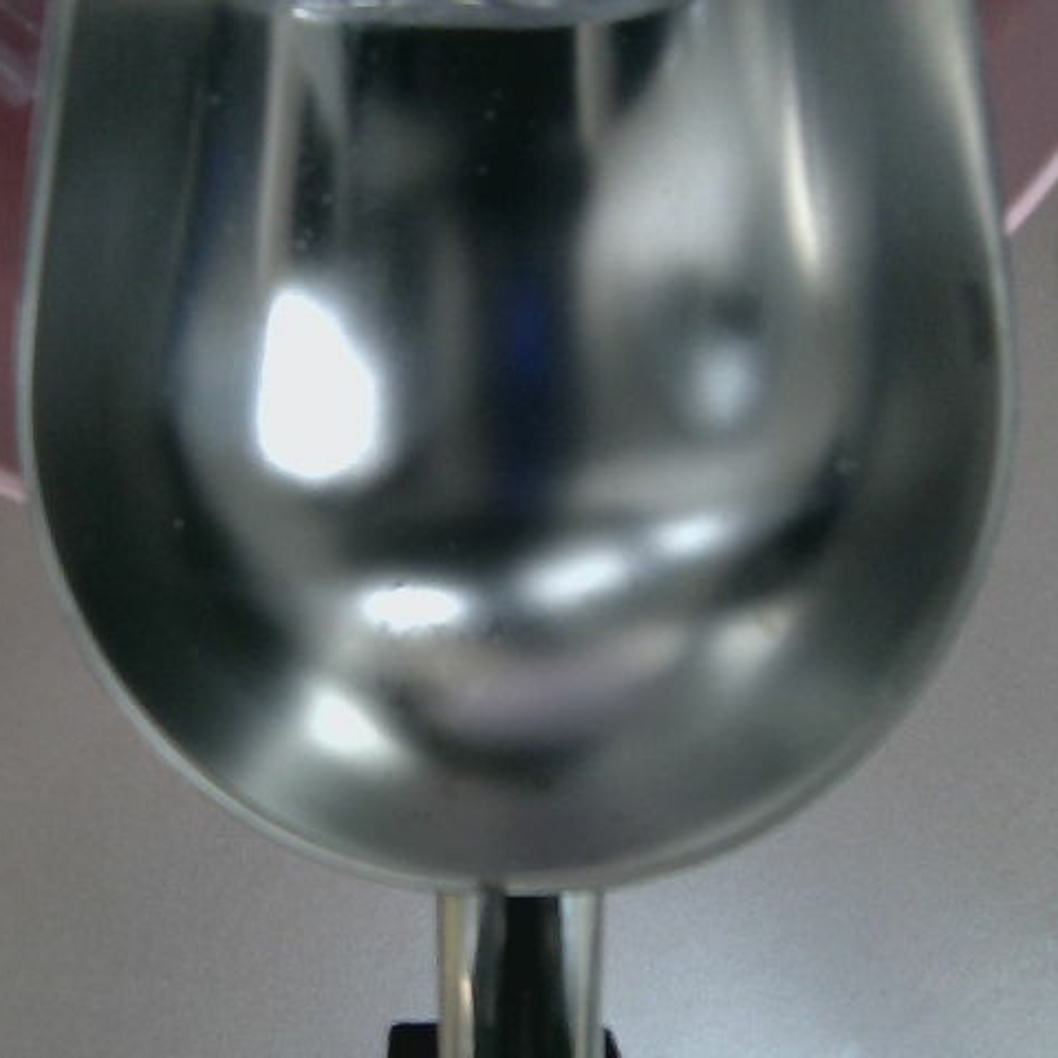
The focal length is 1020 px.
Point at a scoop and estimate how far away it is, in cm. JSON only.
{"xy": [514, 397], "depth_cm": 10.5}
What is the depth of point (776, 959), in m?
0.315
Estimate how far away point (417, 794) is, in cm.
10.8
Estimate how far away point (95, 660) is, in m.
0.107
